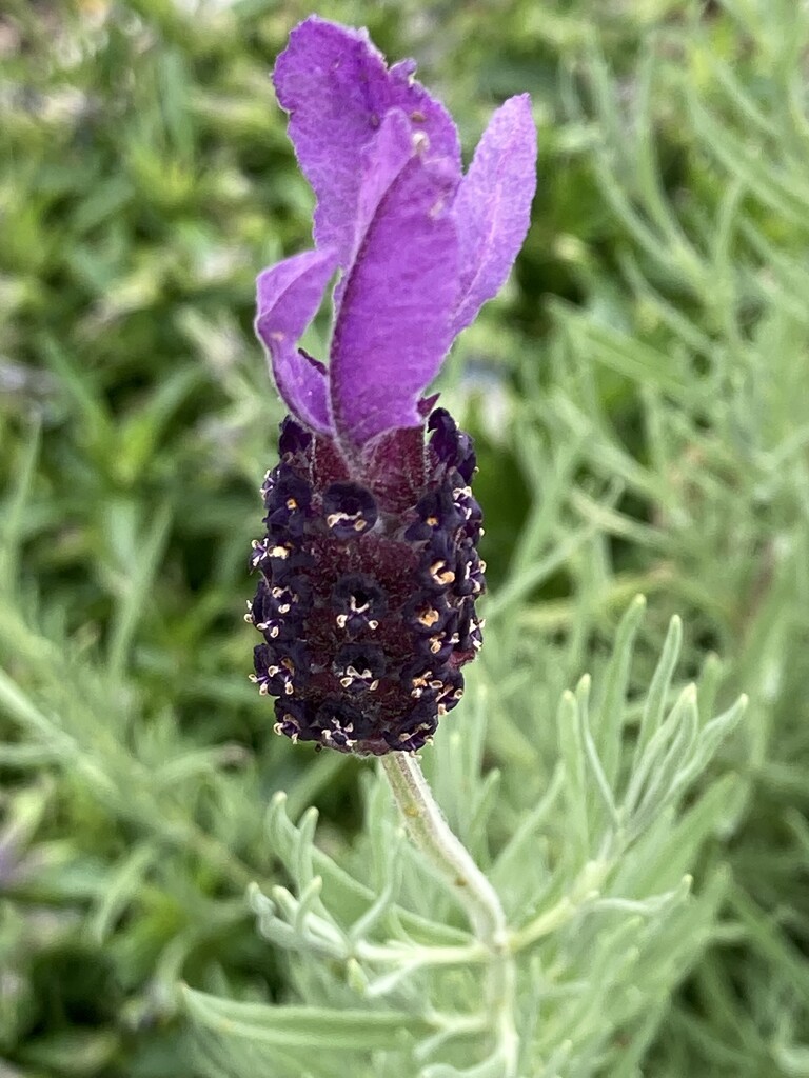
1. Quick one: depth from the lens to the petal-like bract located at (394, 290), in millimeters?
Roughly 113 millimeters.
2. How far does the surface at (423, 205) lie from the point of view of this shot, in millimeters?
Roughly 110 millimeters.
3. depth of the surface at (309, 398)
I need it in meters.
Roughly 0.121 meters.
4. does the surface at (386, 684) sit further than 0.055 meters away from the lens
Yes.
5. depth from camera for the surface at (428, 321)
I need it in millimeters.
Roughly 114 millimeters.
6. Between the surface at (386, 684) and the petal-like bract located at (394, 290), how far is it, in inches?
Roughly 1.2 inches.
